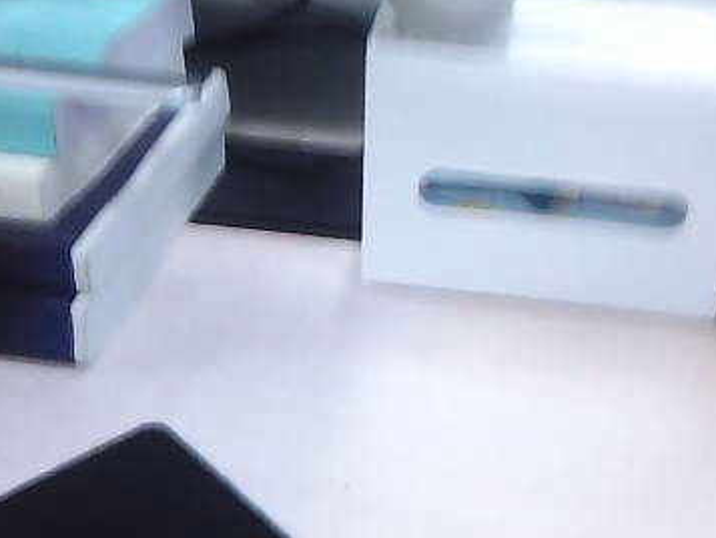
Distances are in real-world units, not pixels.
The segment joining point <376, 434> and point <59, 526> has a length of 12.2 centimetres.
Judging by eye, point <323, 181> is 54.9 centimetres from the camera.
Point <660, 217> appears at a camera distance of 41.2 centimetres.
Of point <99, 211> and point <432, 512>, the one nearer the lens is point <432, 512>.
